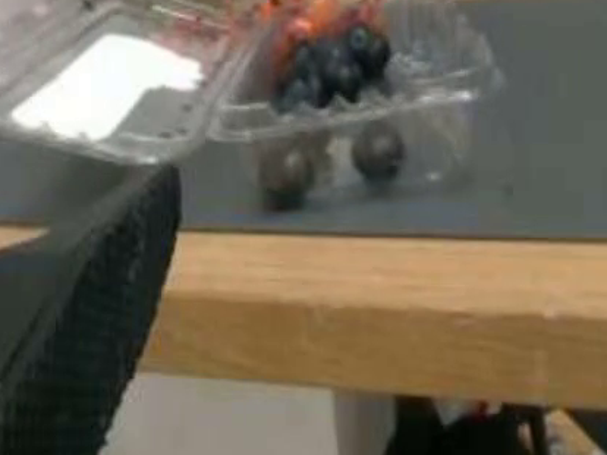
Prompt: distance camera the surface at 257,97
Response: approx. 0.294 meters

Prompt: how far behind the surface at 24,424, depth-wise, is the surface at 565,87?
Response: approx. 0.213 meters

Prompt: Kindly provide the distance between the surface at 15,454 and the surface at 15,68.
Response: approx. 0.238 meters

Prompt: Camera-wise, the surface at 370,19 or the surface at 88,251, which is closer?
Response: the surface at 88,251

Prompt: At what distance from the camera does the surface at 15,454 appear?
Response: approx. 0.078 meters

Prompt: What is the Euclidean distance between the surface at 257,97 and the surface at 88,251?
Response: approx. 0.206 meters

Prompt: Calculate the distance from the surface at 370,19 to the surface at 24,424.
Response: approx. 0.322 meters

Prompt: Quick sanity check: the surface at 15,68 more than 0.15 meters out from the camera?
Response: yes

